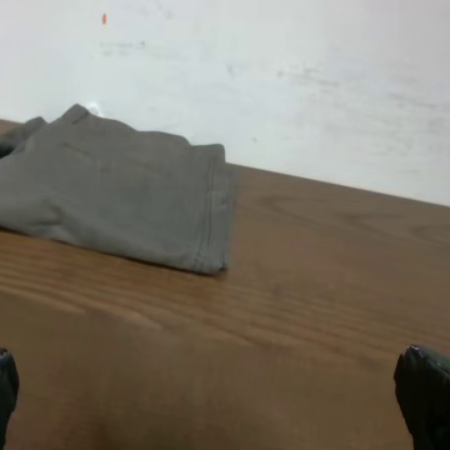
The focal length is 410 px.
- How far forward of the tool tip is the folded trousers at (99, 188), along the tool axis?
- 32.8 cm or so.
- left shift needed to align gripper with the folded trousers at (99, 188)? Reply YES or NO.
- YES
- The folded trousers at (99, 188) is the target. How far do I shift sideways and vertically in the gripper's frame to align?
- The gripper should go 11.4 cm to the left and 7.9 cm down.
